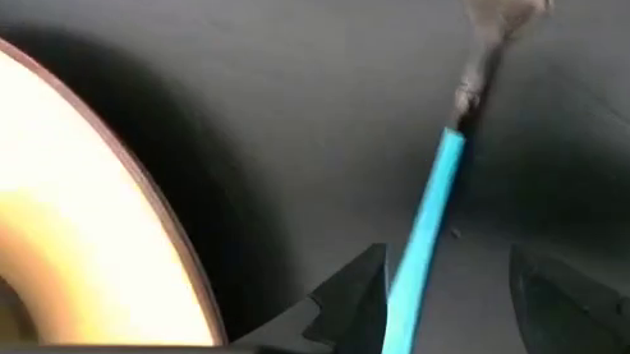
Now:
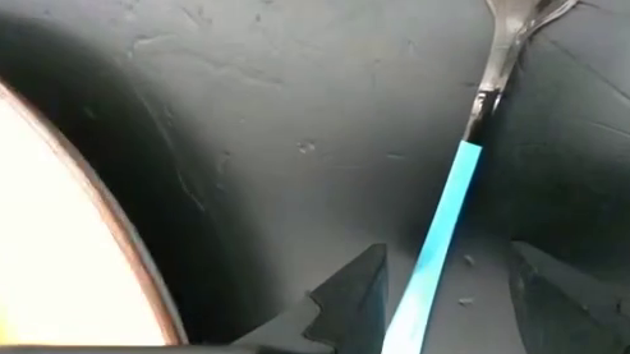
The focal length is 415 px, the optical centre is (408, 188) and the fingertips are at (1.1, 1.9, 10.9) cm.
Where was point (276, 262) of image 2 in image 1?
[295, 250]
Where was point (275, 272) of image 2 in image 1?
[294, 260]
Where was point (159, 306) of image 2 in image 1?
[204, 295]
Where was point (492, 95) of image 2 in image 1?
[473, 91]
